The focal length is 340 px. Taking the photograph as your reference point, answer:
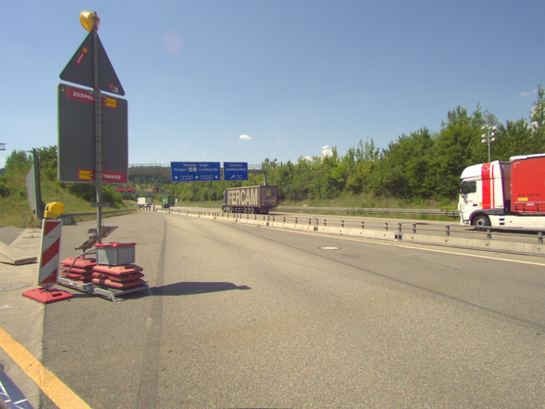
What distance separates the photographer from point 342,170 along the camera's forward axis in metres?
56.0

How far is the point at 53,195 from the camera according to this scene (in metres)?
52.6

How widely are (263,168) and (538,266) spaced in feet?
205

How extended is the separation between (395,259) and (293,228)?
13.3 m

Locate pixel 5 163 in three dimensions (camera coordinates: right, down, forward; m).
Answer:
(-61.08, -9.08, 75.72)

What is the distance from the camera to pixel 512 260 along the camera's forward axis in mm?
9052

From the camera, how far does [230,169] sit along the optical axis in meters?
65.0

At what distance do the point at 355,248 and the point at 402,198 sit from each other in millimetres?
32630

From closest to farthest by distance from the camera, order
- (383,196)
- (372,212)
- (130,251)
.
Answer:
(130,251) < (372,212) < (383,196)

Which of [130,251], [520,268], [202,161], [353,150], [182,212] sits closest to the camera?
[520,268]

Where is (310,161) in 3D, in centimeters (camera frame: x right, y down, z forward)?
(713, -776, 6382)

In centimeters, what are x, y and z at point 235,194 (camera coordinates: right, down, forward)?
(-591, -156, 5385)

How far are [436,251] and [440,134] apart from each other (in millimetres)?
33820

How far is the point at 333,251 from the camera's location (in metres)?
10.7

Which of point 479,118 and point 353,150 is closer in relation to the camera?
point 479,118

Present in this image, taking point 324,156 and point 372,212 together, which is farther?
point 324,156

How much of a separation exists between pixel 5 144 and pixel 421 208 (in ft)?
125

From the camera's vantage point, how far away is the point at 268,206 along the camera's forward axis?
44527 millimetres

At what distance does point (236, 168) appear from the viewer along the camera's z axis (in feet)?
215

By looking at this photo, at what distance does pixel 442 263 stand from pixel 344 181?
154 feet

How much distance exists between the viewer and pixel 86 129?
19.2 ft

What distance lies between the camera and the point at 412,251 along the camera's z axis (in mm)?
10868

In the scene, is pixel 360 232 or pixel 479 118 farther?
pixel 479 118
